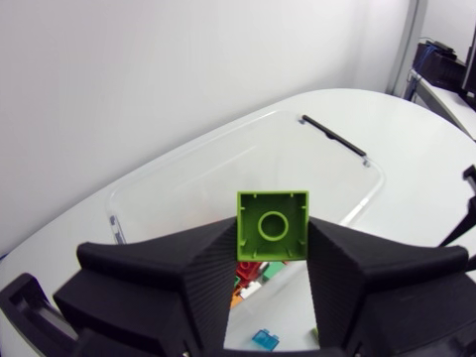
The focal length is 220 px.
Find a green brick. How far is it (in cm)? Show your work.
Location: (273, 225)
Edge pixels: (272, 191), (272, 261)
Size in pixels = 261 - 191 = 70 px
Physical size ≈ 3.2 cm
Distance = focal length · physical size / size in pixels = 220 · 3.2 / 70 = 10.1 cm
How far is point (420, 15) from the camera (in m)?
0.569
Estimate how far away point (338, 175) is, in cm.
30.0
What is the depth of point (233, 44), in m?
0.485
